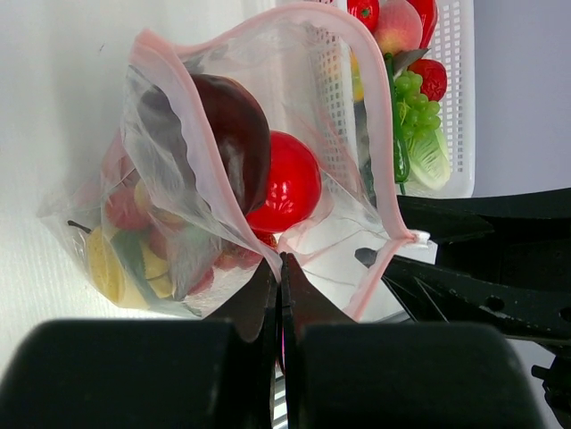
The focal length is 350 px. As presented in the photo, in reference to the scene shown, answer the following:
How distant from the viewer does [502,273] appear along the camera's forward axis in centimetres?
20.8

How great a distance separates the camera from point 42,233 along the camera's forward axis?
31.6 centimetres

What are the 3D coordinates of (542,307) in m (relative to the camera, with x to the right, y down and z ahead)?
(0.122, 0.042, 0.164)

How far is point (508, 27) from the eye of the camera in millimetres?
673

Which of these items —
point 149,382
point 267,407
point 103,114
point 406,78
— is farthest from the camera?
point 406,78

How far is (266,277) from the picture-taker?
0.369 ft

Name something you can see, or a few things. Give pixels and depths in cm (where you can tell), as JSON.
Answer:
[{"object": "white mesh basket", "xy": [459, 99]}, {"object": "yellow lemon", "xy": [108, 269], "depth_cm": 32.1}]

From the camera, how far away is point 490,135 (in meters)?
0.723

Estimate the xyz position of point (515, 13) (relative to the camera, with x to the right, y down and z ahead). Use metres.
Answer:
(0.439, -0.391, 0.662)

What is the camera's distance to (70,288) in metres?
0.333

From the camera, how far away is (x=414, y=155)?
48.8 cm

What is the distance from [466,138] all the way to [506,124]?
0.240m

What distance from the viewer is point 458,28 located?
0.512 metres

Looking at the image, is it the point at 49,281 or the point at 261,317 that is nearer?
the point at 261,317

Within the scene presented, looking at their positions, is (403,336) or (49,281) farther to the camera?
(49,281)

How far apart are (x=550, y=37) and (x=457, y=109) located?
278 millimetres

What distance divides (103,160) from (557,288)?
1.222ft

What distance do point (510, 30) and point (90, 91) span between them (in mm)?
752
